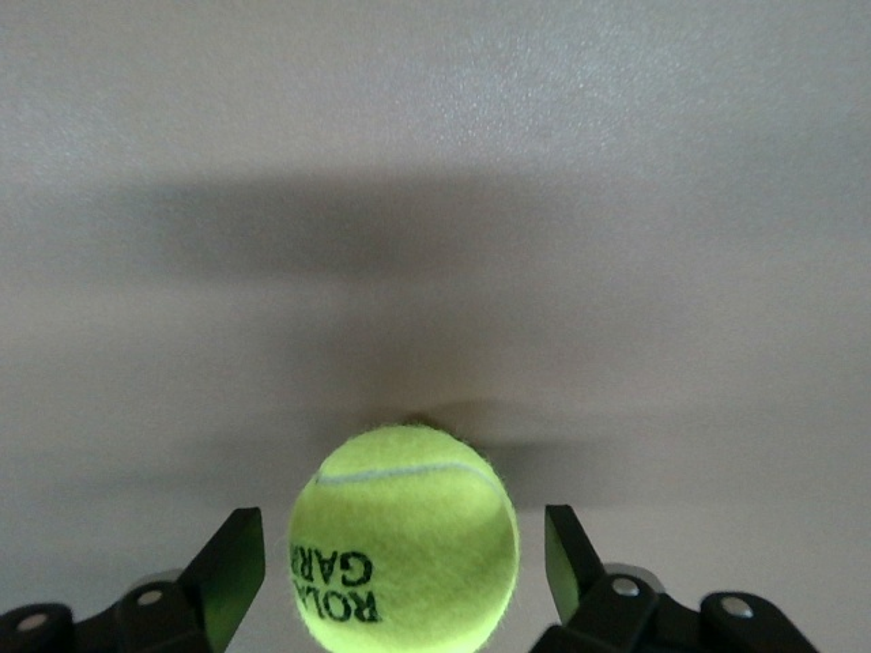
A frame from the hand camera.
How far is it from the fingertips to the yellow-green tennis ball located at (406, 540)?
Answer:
Approximately 0.036 m.
